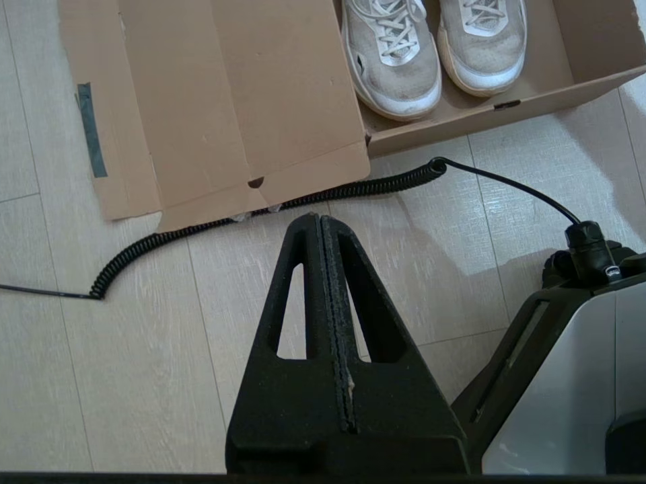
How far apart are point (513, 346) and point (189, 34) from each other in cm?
56.3

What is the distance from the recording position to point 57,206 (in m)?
0.640

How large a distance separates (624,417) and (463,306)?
26.7 cm

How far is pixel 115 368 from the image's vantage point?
2.083ft

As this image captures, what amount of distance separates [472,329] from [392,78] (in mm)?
358

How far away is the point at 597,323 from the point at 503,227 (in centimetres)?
28.1

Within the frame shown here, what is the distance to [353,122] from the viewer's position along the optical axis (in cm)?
51.9

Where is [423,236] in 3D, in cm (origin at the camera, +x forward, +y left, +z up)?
(63.8, -14.0, 0.7)

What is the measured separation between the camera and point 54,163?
640mm

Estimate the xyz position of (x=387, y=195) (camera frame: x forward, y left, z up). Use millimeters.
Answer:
(641, -90, 66)

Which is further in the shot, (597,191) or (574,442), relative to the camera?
(597,191)

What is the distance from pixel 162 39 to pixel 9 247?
0.397 meters

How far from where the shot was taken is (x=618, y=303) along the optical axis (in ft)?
1.215

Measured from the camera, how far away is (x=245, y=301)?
0.636 metres

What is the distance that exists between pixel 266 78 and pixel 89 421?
1.859 feet

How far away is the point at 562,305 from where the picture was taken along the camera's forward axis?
38.7 centimetres

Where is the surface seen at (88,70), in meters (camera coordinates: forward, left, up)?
(0.640, 0.359, 0.264)

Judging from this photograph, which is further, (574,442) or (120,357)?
(120,357)

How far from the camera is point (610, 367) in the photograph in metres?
0.374

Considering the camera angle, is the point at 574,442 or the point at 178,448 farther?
the point at 178,448

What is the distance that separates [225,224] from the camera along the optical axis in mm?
633
